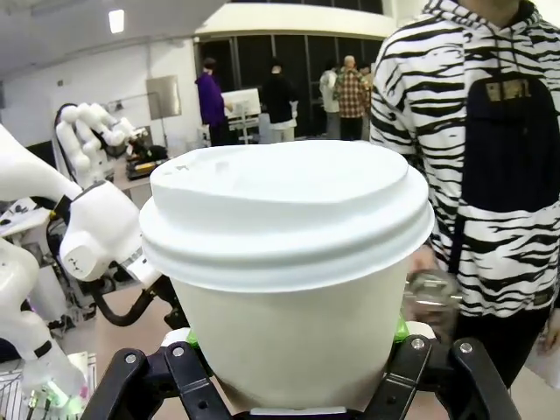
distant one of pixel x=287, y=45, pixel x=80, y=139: pixel x=287, y=45
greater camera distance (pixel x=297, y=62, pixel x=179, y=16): pixel x=297, y=62
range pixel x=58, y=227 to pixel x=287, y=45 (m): 6.25
